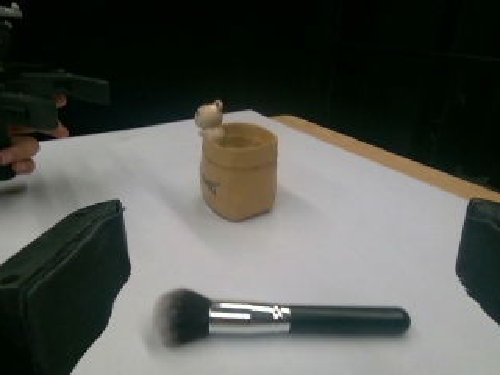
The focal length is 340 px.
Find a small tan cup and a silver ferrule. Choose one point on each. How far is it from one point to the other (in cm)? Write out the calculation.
Small tan cup: pixel (239, 158), depth ≈ 30.4 cm
Silver ferrule: pixel (236, 316), depth ≈ 21.1 cm
Difference in the image plane ≈ 10.6 cm
Depth difference = 30.4 - 21.1 = 9.3 cm
Straight-line distance = √(difference in the image plane² + depth difference²) = √(10.6² + 9.3²) = 14.1 cm
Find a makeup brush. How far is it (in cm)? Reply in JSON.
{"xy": [192, 316], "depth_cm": 20.5}
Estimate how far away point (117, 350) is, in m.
0.203
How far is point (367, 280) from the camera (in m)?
0.268
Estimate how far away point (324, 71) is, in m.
1.509
